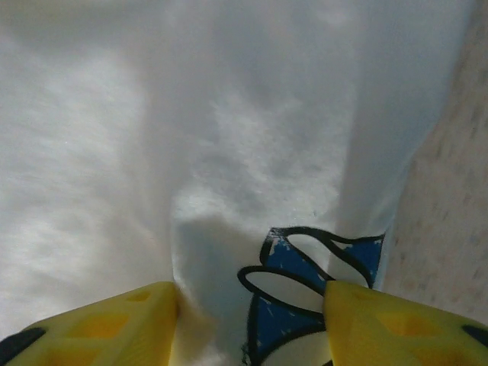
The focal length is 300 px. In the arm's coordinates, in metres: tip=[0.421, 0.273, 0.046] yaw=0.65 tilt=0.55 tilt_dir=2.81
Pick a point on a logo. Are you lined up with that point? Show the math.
Logo: at (313, 259)
Where the gripper would land: (252, 293)
Gap right in the image ≈ 0.018 m
Gap up in the image ≈ 0.010 m
Image right, in the arm's axes = (cos(yaw), sin(yaw)) = (cos(0.65), sin(0.65)) = (0.796, 0.605)
Image up, in the arm's axes = (-sin(yaw), cos(yaw)) = (-0.605, 0.796)
Move = gap right × image right + gap up × image up = 0.018 × (0.796, 0.605) + 0.010 × (-0.605, 0.796) = (0.008, 0.019) m
Goal = tip + move = (0.421, 0.273) + (0.008, 0.019) = (0.429, 0.292) m
Distance to move = √(0.008² + 0.019²) = 0.021 m
Lined up (within 0.02 m)? 0.021 ≥ 0.02, so no
